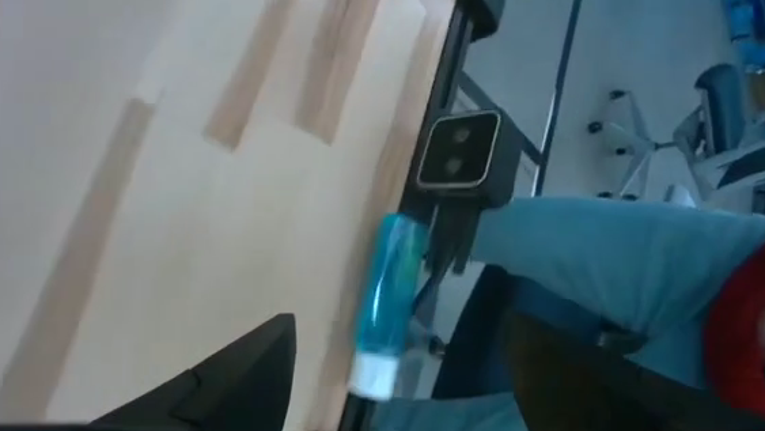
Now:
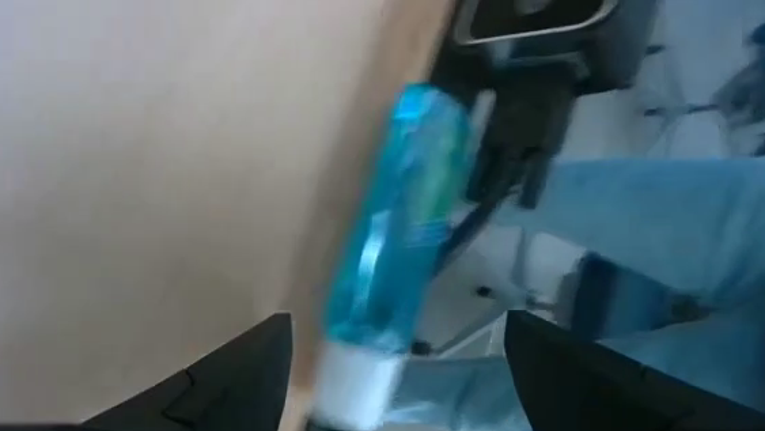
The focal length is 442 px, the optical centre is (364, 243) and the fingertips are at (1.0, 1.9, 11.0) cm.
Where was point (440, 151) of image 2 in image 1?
[408, 247]
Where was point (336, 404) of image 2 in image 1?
[363, 384]
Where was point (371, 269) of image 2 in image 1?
[375, 312]
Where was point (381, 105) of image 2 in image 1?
[378, 217]
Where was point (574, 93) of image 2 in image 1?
[479, 210]
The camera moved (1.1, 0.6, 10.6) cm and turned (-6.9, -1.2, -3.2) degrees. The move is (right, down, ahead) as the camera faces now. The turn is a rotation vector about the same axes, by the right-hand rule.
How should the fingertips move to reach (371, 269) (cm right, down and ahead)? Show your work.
Same point in image 1: (375, 312)
Lens distortion: small, but the shift is too small to rely on once the turn is undone
Estimated depth ≈ 11.4 cm
Right of the camera = (x - centre x) * depth / focal length = (371 - 364) * 11.4 / 442 = 0.2 cm
Down from the camera = (y - centre y) * depth / focal length = (269 - 243) * 11.4 / 442 = 0.7 cm
From the fingertips = (right, down, depth) - fingertips = (0.2, 0.7, 11.4) - (1.0, 1.9, 11.0) = (-0.8, -1.2, 0.4) cm
Would the fingertips close on that exact spot? maybe
